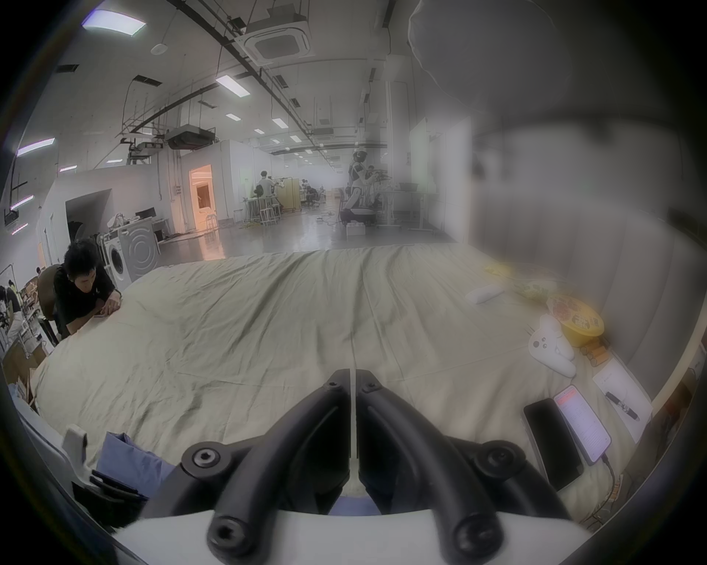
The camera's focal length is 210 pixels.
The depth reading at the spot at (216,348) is 37.7 cm.
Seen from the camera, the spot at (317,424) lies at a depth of 6.4 cm.
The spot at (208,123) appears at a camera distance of 444.1 cm.
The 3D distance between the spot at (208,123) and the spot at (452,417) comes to 848.5 cm.
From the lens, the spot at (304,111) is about 561.6 cm away.
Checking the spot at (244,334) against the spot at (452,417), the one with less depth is the spot at (452,417).
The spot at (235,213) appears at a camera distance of 585.1 cm.
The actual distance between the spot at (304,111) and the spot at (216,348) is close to 822.6 cm.
